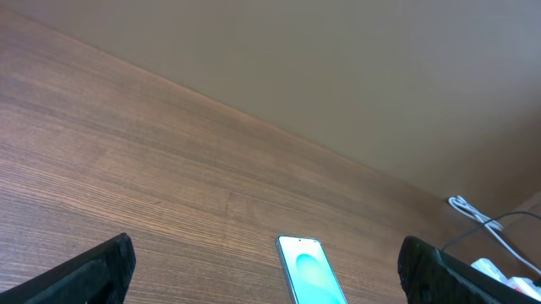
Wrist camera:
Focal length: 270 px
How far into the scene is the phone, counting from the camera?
Approximately 0.316 meters.
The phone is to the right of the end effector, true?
Yes.
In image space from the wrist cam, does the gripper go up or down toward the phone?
Down.
